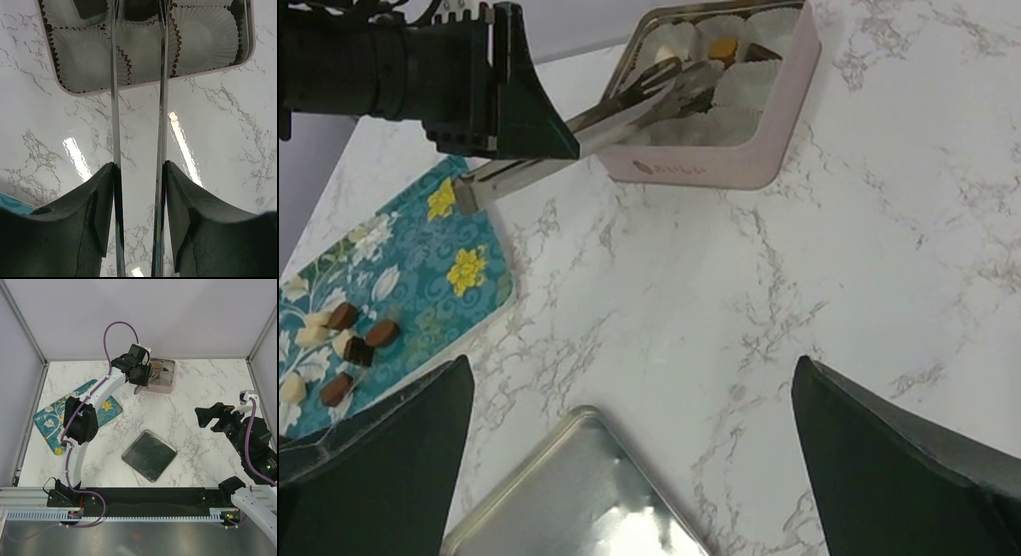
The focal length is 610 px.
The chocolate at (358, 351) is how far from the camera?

Roughly 625 mm

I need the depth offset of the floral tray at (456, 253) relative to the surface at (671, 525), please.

Roughly 243 mm

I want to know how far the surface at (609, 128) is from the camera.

Roughly 528 mm

